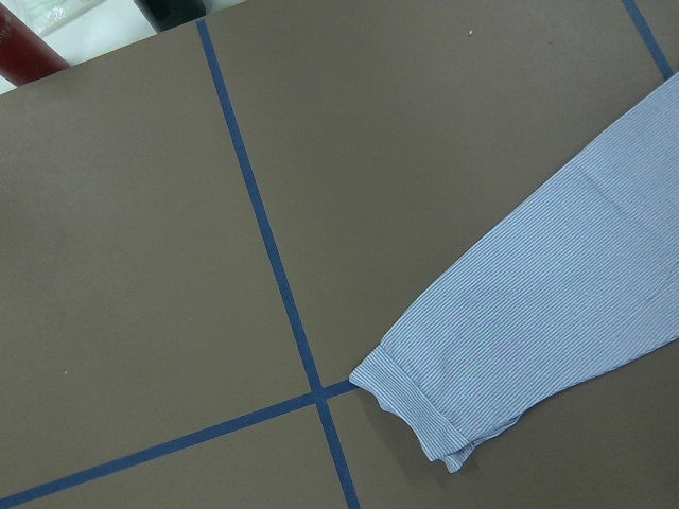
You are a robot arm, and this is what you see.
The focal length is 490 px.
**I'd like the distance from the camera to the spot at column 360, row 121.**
Approximately 18.8 inches

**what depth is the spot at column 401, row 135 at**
Approximately 18.5 inches

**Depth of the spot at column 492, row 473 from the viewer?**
Approximately 16.1 inches

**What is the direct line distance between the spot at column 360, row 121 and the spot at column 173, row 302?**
Approximately 9.7 inches

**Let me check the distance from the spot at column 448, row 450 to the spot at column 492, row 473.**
Approximately 1.9 inches

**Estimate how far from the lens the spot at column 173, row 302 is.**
Approximately 18.1 inches

